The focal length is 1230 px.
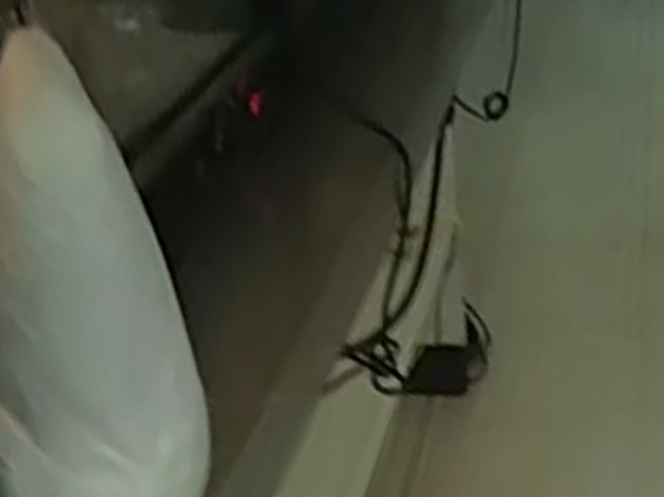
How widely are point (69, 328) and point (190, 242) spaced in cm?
67.4

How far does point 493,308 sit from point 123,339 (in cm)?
216.1

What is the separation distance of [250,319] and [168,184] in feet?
0.622

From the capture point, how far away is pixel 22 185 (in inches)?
27.47

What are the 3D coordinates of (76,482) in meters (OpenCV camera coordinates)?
(-0.163, 0.150, 0.793)

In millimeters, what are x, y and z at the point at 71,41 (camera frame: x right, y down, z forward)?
(-369, -294, 1769)

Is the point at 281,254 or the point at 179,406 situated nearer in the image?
the point at 179,406

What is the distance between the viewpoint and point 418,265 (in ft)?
7.077

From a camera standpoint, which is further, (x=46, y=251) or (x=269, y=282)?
(x=269, y=282)

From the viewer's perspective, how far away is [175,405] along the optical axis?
2.726 feet

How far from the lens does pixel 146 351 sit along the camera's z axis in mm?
791

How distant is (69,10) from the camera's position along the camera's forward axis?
5.706ft

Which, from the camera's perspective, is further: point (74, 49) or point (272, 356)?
point (74, 49)

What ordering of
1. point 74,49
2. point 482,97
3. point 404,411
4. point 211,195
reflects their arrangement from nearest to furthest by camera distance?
1. point 211,195
2. point 74,49
3. point 404,411
4. point 482,97

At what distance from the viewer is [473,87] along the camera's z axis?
2.536 m

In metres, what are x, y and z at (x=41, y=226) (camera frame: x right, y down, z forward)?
(-0.164, -0.012, 0.704)

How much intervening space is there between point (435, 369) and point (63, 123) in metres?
1.845

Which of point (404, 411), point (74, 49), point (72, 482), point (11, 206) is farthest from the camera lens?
point (404, 411)

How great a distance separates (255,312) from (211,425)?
1.790 feet

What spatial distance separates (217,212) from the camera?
1.397 meters

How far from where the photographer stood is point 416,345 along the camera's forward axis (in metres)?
2.401

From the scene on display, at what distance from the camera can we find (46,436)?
787mm

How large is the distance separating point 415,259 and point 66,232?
4.773 feet
